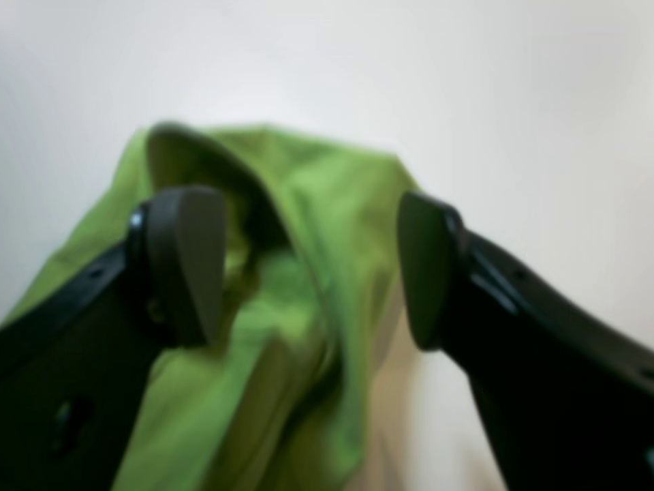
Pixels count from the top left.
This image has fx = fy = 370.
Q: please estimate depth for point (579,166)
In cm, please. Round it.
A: 22 cm
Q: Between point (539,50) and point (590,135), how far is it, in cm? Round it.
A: 8 cm
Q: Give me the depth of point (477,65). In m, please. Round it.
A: 0.27 m
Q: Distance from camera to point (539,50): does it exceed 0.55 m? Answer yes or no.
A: No
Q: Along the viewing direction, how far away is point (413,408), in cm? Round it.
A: 18 cm
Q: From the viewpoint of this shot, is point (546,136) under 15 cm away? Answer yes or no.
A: No
